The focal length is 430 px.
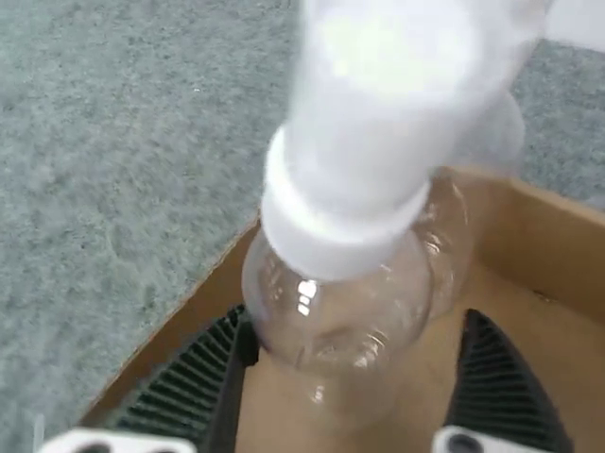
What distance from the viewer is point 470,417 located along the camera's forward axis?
0.270ft

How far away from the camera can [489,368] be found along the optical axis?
0.311 feet

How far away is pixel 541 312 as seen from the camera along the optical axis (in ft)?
0.654

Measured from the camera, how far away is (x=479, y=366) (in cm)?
9.6

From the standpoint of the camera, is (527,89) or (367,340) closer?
(367,340)

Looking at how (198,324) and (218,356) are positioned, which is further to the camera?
(198,324)

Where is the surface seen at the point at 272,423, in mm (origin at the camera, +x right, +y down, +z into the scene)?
(-17, 86, 187)

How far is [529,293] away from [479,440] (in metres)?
0.148

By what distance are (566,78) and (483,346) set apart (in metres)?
0.244

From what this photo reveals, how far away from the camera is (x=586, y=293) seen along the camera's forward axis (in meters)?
0.188

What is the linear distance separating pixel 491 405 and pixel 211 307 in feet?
0.396

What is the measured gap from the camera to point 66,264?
219 millimetres

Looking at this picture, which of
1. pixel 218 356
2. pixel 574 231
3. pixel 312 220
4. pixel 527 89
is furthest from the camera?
pixel 527 89

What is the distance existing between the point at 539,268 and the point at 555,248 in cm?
1.6

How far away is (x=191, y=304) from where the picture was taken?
17.0cm

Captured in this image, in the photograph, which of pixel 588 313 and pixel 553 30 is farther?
pixel 553 30

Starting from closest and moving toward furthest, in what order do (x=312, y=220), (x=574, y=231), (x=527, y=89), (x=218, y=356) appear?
(x=312, y=220) → (x=218, y=356) → (x=574, y=231) → (x=527, y=89)

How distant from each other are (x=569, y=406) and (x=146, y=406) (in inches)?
6.72

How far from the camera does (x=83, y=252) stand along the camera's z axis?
8.75 inches

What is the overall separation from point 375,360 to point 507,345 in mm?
32

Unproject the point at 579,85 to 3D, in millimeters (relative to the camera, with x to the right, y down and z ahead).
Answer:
(169, -90, 269)

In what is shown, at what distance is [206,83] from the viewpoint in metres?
0.287

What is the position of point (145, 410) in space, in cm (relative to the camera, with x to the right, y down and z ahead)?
(-3.4, 3.7, 8.7)
